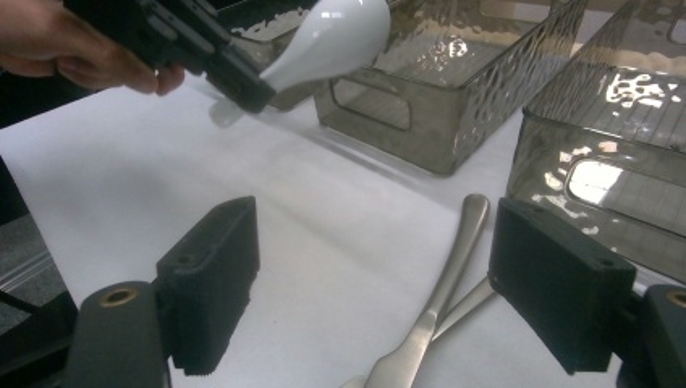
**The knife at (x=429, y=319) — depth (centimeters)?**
It's about 19.0 centimeters away.

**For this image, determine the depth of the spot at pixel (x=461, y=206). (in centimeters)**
Approximately 25.5 centimeters.

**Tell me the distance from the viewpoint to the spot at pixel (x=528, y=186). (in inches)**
Around 8.7 inches.

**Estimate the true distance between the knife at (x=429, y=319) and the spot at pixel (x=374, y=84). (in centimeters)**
17.1 centimeters

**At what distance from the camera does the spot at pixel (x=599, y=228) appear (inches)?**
Looks like 8.0 inches.

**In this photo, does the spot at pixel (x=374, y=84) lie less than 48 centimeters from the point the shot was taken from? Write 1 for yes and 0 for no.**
1

